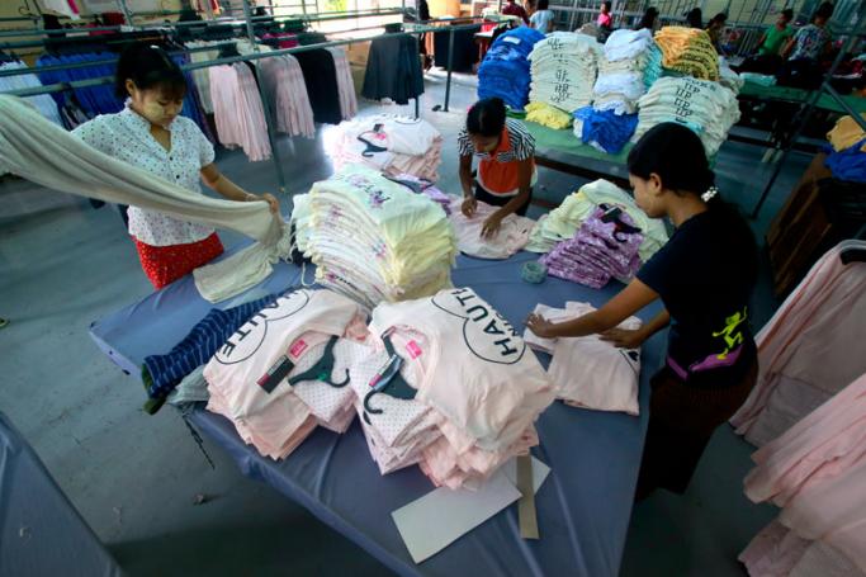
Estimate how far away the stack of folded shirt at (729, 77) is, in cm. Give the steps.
Endpoints: (718, 57), (743, 85)
True span ≈ 32.2 cm
Apparent span = √((743 − 718)² + (85 − 57)²) = 38 px
Focal length ≈ 400 px
Distance = focal length × true span / apparent span = 400 × 32.2 / 38 = 338.9 cm
